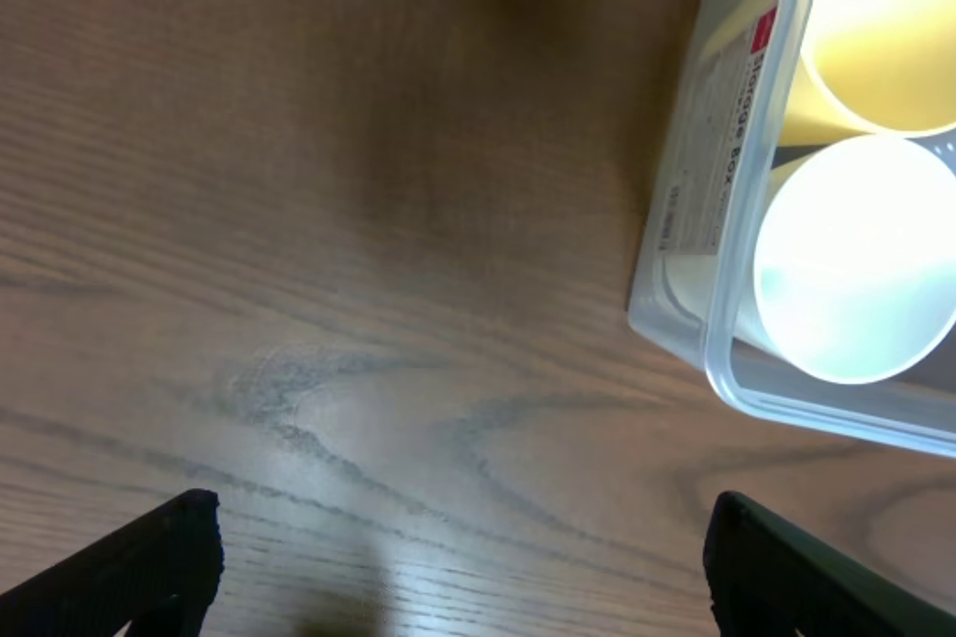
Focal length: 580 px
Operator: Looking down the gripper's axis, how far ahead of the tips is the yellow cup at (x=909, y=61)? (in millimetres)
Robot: 143 millimetres
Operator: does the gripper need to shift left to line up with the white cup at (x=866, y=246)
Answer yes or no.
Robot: no
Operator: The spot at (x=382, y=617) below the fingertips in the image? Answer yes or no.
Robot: yes
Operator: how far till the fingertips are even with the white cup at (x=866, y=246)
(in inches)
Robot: 4.3 inches
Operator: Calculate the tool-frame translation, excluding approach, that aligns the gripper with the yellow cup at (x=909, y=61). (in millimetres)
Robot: right 154 millimetres; up 68 millimetres
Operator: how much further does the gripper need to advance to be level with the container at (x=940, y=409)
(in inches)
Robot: 6.7 inches
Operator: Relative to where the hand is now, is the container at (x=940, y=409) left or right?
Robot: right
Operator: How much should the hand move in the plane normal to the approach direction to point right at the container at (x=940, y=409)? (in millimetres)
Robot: right 246 millimetres; down 94 millimetres
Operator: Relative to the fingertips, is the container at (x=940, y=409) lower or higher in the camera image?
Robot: higher
